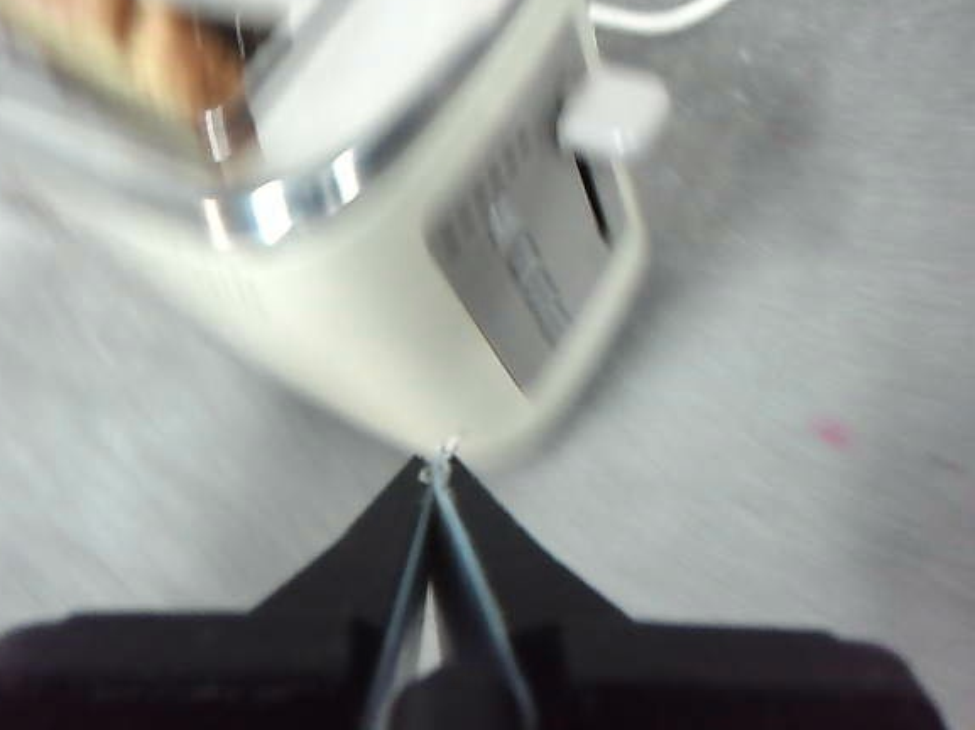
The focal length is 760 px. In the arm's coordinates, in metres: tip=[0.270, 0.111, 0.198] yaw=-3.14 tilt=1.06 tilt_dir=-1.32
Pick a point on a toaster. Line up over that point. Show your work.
Toaster: pixel (421, 249)
Going straight down, the gripper lands at: (648, 684)
Error right in the picture ≈ -0.022 m
Error up in the picture ≈ 0.085 m
Picture right, in the arm's axes = (cos(yaw), sin(yaw)) = (cos(-3.14), sin(-3.14)) = (-1.000, -0.002)
Picture up, in the arm's axes = (-sin(yaw), cos(yaw)) = (0.002, -1.000)
Move = error right * picture right + error up * picture up = -0.022 * (-1.000, -0.002) + 0.085 * (0.002, -1.000) = (0.022, -0.085) m
Goal = tip + move = (0.270, 0.111) + (0.022, -0.085) = (0.292, 0.026) m
Distance to move = sqrt(0.022^2 + (-0.085)^2) = 0.088 m
Lined up before moving (within 0.02 m)? 0.088 >= 0.02, so no
